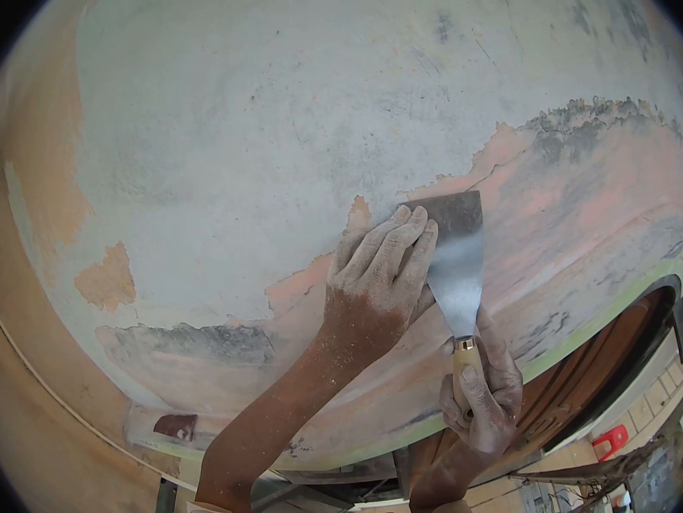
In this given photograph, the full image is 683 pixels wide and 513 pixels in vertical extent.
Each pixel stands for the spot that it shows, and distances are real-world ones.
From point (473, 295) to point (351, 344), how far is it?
107 mm

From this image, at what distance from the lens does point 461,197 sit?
20.1cm

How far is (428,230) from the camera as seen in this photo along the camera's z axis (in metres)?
0.198

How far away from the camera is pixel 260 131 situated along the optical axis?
0.587ft

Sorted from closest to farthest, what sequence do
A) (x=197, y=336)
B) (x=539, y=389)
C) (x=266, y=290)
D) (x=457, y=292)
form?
(x=457, y=292), (x=266, y=290), (x=197, y=336), (x=539, y=389)

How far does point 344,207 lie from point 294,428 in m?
0.215

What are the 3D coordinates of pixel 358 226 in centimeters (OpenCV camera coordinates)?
(1.5, -2.5, 22.3)

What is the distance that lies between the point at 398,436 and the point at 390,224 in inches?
10.15

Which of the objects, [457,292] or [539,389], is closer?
[457,292]

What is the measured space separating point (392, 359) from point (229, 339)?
0.208 m

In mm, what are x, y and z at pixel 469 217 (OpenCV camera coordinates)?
(106, -33, 199)

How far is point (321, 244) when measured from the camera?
232mm

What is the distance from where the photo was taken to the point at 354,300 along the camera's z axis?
18.0 cm

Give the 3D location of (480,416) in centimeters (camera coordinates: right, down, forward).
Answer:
(10.5, 12.1, 15.1)

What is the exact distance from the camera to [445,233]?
20.2 cm

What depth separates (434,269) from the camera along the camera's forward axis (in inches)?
7.98

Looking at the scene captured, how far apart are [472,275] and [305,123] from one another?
0.177m

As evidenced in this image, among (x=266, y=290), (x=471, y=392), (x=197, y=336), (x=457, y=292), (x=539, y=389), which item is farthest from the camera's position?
(x=539, y=389)

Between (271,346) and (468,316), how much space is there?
22.5 centimetres

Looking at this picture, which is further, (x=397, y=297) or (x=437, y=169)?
(x=437, y=169)

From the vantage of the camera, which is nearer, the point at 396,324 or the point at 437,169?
the point at 396,324

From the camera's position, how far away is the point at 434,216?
0.206 metres

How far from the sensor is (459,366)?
18.4 cm
